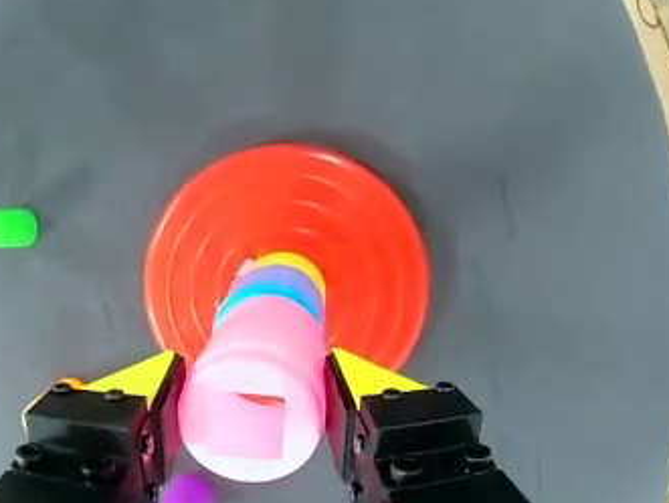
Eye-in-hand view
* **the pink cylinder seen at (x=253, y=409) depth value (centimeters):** 11.8
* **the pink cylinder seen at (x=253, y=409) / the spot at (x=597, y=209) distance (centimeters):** 26.5
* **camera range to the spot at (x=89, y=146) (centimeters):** 24.8
